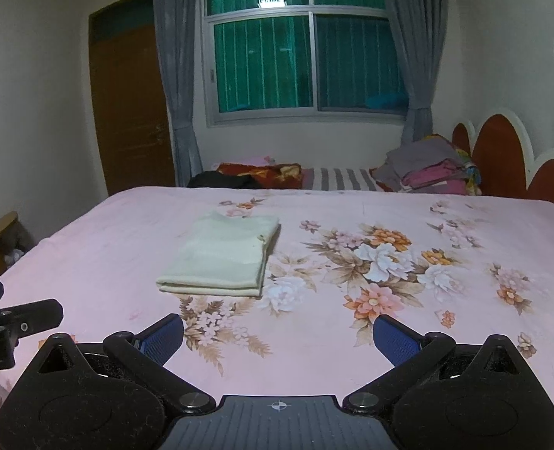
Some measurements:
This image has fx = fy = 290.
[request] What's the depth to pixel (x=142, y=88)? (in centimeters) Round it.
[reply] I'd estimate 206 centimeters.
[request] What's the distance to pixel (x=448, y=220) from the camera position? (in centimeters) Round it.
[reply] About 66 centimeters from the camera.
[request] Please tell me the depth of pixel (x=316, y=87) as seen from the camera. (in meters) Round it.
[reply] Roughly 2.02 meters.
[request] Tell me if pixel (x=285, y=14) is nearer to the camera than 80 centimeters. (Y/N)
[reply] N
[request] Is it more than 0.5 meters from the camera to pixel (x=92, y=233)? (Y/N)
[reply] Y
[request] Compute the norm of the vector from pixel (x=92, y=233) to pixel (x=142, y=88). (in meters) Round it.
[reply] Just about 1.96 meters.
